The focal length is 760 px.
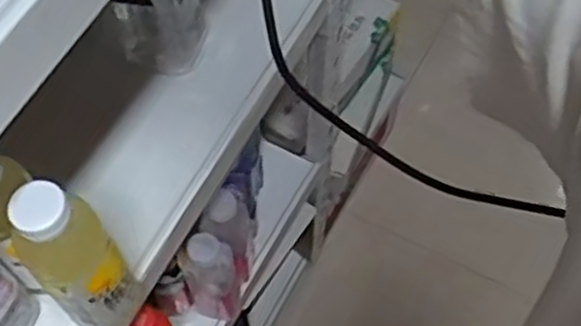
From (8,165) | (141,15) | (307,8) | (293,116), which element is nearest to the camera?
(8,165)

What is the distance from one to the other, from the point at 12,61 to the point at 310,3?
0.562 meters

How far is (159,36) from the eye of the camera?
74.0 cm

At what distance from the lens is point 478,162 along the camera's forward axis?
1864 mm

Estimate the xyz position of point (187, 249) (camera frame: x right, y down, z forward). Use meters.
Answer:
(-0.128, 0.107, 0.938)

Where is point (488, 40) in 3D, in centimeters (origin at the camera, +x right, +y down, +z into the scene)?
(8.3, -5.1, 32.5)

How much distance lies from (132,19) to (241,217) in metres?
0.363

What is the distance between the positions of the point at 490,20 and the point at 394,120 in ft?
4.897

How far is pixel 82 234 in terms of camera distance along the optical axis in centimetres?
54.7

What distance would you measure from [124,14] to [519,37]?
51.0cm

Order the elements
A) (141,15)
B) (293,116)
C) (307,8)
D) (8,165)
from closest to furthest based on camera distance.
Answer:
(8,165), (141,15), (307,8), (293,116)

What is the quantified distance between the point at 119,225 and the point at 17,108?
368 millimetres

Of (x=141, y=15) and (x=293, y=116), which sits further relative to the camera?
(x=293, y=116)

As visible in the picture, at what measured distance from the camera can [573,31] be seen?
28.2cm

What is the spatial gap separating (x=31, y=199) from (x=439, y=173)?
59.38 inches

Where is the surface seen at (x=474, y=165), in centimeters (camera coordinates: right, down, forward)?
(44.7, 0.6, 187.3)

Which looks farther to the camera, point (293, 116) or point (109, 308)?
point (293, 116)

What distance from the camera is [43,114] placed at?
28.42 inches

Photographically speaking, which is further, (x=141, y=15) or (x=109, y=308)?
(x=141, y=15)

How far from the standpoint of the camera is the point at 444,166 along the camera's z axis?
1.883 meters

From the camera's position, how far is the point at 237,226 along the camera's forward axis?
39.30 inches

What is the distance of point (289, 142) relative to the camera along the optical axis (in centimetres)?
132.1

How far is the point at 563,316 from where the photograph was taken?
0.314m
